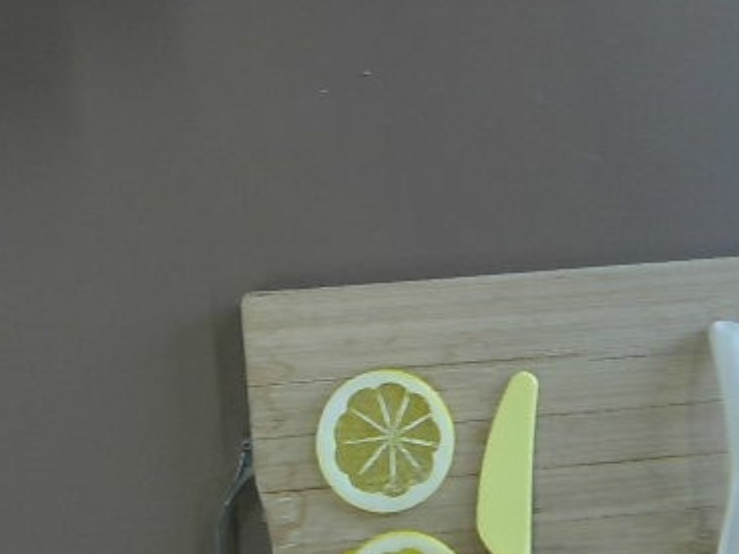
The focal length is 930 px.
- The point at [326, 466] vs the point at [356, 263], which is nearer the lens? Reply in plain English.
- The point at [326, 466] sits closer.
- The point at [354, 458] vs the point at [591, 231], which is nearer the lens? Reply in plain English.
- The point at [354, 458] sits closer.
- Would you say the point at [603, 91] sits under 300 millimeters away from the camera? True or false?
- false
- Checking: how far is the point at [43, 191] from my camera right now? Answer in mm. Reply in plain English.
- Close to 415 millimeters.
